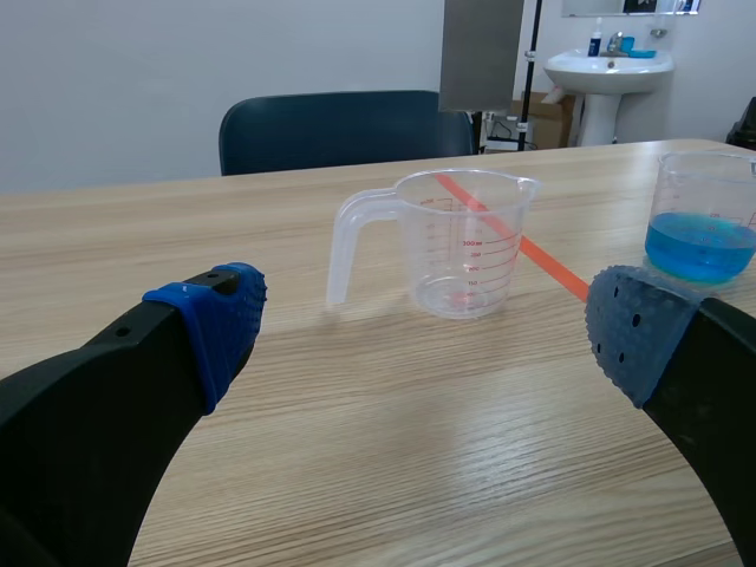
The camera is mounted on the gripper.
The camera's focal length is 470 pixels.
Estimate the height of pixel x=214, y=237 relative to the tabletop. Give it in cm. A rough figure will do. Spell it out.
zero centimetres
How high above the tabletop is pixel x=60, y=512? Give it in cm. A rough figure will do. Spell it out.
thirteen centimetres
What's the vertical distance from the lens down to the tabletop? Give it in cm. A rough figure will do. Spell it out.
nineteen centimetres
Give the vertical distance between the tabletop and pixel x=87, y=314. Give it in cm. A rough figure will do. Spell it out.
zero centimetres
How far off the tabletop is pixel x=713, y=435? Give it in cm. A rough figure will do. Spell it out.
thirteen centimetres
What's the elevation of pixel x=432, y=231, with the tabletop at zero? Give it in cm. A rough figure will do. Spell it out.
seven centimetres
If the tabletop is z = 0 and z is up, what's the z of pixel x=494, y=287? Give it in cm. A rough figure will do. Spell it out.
three centimetres
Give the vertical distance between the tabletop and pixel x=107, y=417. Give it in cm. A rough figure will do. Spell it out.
fourteen centimetres
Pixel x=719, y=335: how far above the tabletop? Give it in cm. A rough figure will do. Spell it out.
fifteen centimetres
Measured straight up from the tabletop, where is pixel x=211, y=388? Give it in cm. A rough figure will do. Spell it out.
twelve centimetres
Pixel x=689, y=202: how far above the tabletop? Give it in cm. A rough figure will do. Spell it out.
six centimetres
